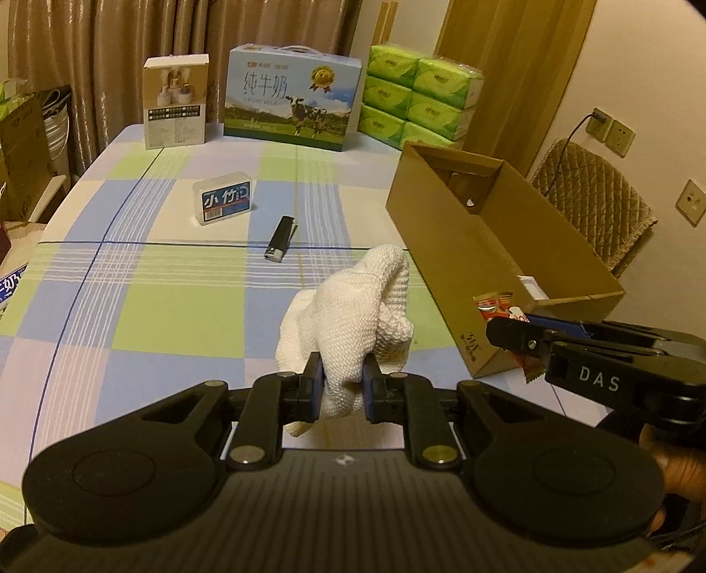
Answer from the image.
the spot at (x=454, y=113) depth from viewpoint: 63.4 centimetres
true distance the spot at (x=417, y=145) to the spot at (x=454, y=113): 25.5 centimetres
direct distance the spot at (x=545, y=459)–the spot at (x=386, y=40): 121.4 centimetres
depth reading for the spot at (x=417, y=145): 47.8 centimetres
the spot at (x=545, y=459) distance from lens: 5.1 centimetres
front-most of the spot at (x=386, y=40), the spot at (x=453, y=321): The spot at (x=453, y=321)
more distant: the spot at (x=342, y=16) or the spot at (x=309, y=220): The spot at (x=342, y=16)
